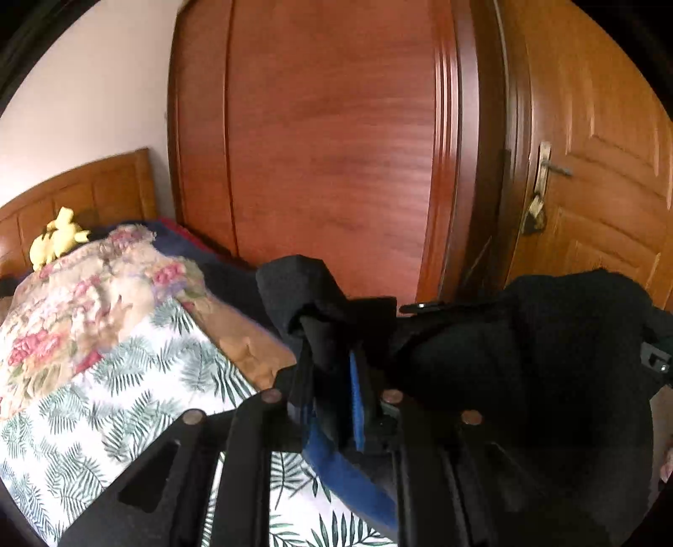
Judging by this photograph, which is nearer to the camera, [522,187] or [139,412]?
[139,412]

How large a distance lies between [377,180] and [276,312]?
0.385 m

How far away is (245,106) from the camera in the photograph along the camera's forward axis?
0.589 meters

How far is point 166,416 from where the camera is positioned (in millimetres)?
304

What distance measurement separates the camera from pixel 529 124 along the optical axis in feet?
1.826

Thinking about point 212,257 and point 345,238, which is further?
point 212,257

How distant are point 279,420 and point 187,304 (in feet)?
1.747

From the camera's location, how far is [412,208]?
413 mm

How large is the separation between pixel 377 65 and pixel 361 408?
1.616ft

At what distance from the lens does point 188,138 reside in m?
0.934

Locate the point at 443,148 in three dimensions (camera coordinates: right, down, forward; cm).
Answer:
(16.6, -19.7, 32.7)

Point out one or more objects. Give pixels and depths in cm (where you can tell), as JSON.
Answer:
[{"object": "black garment", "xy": [525, 358]}, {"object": "door", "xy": [597, 168]}, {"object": "yellow plush toy", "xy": [58, 235]}, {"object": "bed", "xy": [125, 378], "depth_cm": 35.8}, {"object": "blue garment", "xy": [348, 475]}, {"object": "tall wooden wardrobe", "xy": [328, 147], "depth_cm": 47.3}]

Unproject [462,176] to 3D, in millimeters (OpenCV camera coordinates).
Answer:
(193, -152, 327)

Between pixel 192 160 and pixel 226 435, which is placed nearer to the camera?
pixel 226 435

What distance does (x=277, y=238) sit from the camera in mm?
693

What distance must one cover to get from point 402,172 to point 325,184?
17.9 cm

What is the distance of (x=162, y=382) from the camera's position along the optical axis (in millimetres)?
355

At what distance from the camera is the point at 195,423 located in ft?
0.199
